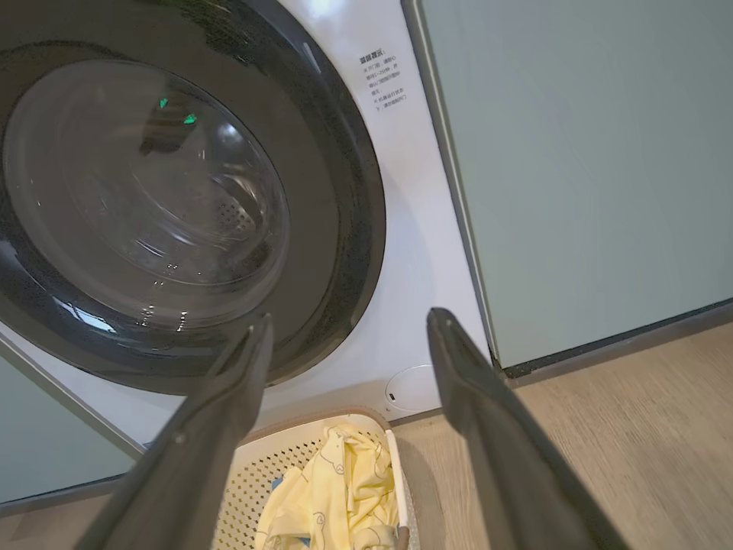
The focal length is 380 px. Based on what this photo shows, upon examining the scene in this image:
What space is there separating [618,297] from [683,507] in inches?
9.93

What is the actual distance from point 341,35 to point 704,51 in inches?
13.04

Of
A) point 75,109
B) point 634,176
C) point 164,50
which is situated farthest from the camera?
point 634,176

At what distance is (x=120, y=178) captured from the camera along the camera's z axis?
14.79 inches

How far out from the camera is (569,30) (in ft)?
1.04

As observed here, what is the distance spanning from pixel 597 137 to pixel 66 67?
0.49 m

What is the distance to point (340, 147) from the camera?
0.31 m

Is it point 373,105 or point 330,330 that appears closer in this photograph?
point 373,105

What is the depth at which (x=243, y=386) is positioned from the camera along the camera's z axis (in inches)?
3.13

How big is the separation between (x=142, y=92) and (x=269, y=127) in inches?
4.93

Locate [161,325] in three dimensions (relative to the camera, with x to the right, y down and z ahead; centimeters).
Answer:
(-25.6, 6.4, 45.5)

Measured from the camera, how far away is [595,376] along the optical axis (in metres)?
0.59

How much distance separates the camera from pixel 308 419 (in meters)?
0.53

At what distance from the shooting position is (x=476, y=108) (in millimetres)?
344

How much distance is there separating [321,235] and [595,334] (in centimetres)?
42.3

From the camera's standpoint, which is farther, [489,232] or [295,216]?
[489,232]

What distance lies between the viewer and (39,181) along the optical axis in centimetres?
36.5

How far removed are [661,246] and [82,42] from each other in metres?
0.63

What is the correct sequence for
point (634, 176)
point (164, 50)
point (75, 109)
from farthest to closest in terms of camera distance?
1. point (634, 176)
2. point (75, 109)
3. point (164, 50)

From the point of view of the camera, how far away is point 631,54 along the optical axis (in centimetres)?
33.1

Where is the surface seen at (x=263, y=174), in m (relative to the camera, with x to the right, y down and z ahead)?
(-0.102, -0.099, 0.369)

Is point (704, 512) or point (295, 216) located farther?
point (704, 512)

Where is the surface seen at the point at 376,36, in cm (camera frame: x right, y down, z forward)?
(0.8, -19.5, 30.4)
